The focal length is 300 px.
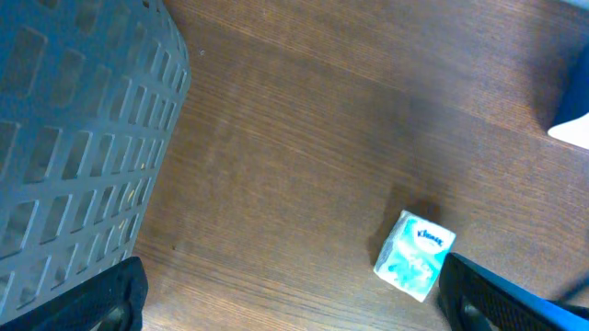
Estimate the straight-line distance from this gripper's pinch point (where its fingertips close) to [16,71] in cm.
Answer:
12.5

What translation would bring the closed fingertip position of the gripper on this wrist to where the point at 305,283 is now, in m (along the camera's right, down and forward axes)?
(0.011, 0.095, 0.232)

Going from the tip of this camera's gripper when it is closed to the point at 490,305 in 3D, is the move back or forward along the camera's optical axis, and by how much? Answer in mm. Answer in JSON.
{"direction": "back", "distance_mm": 25}

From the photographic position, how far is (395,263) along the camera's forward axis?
0.984ft

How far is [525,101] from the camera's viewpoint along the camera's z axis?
0.32 meters

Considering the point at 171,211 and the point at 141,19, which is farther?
the point at 171,211

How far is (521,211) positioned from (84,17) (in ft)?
1.35

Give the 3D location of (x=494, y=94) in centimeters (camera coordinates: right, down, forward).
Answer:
(21.8, -7.9, 32.5)

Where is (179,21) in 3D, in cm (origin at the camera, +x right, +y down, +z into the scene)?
(-12.9, -16.0, 32.8)

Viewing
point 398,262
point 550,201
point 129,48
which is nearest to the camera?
point 129,48

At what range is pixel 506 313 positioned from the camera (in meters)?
0.07

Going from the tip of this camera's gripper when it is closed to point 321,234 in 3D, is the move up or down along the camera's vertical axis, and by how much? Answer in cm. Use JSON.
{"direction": "down", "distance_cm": 4.2}

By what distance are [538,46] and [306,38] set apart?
0.26m

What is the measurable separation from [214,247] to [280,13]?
0.880 feet

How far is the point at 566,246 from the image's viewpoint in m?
0.33

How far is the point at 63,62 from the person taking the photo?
0.13 meters

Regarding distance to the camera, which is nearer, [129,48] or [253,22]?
[129,48]

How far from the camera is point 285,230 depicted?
12.90 inches

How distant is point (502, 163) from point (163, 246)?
385mm

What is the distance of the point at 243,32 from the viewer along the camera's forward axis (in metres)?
0.33

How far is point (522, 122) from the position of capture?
32.5cm

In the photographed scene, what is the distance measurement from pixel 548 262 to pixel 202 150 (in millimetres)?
400

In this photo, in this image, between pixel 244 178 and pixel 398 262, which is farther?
pixel 244 178

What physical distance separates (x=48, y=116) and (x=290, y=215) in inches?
9.25

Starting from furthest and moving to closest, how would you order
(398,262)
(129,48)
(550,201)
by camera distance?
(550,201) > (398,262) > (129,48)

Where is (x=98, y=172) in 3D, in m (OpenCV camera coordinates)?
(-0.123, 0.004, 0.186)

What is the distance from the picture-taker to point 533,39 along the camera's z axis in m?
0.32
